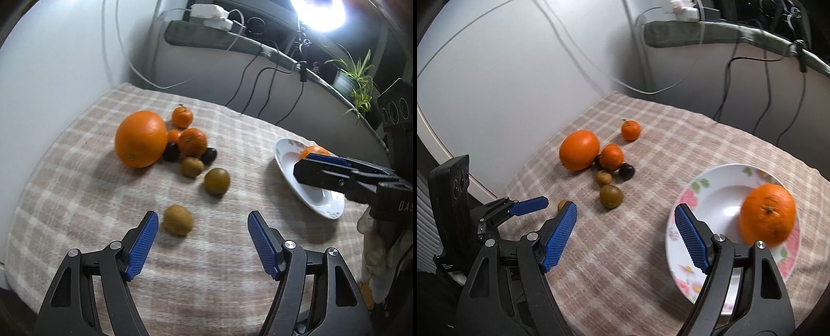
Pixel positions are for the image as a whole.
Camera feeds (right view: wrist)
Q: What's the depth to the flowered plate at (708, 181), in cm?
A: 18.2 cm
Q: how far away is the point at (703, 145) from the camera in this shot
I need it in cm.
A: 25.8 cm
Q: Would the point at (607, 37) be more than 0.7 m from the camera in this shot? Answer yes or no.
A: no
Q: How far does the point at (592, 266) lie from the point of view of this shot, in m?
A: 0.183 m
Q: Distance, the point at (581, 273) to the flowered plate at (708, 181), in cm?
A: 21.4 cm
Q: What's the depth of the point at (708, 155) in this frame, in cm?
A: 24.2 cm
